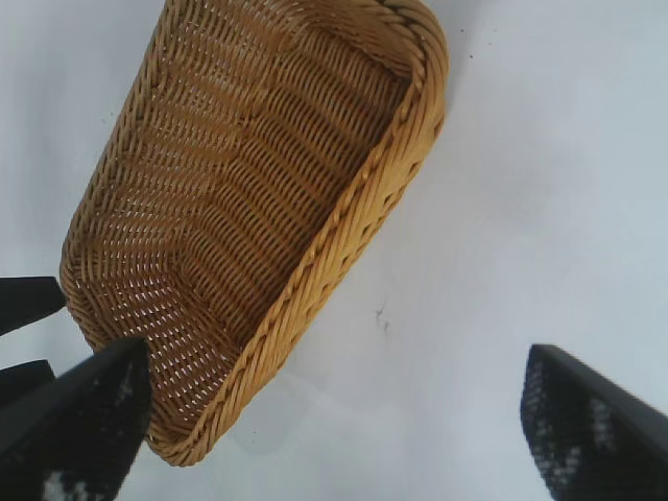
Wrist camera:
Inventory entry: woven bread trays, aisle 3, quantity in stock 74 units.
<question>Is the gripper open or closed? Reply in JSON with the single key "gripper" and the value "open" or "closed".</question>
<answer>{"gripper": "open"}</answer>
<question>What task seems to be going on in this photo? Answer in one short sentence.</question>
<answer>The gripper seems to be reaching over an empty basket on a table.</answer>
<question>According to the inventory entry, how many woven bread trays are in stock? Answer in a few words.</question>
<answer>74 units</answer>
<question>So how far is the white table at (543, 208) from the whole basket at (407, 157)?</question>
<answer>I'd say 78mm.</answer>
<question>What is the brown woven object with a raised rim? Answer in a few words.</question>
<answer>A wicker basket</answer>
